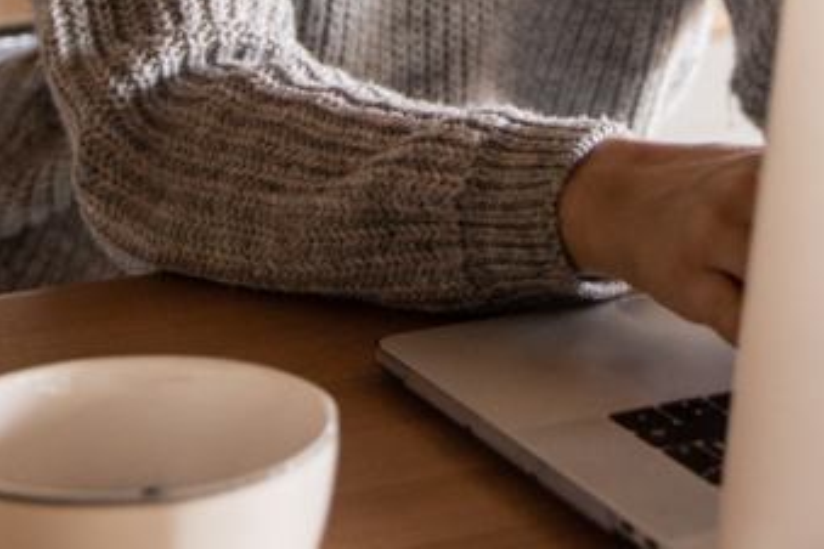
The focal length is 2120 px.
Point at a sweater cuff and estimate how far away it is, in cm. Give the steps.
Pixel: (528, 214)
Edges: (516, 307), (538, 122)
Span in pixels = sqrt((538 - 516)**2 + (307 - 122)**2) = 186 px
Physical span ~ 8.3 cm
Depth = focal length * physical span / span in pixels = 2120 * 8.3 / 186 = 94.6 cm
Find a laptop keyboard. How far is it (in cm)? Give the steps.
Pixel: (684, 431)
Edges: (613, 414), (723, 443)
Span in pixels = sqrt((723 - 613)**2 + (443 - 414)**2) = 114 px
Physical span ~ 4.4 cm
Depth = focal length * physical span / span in pixels = 2120 * 4.4 / 114 = 81.8 cm
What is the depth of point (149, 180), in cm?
107.6
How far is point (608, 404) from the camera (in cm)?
85.3
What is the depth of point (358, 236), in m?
0.979
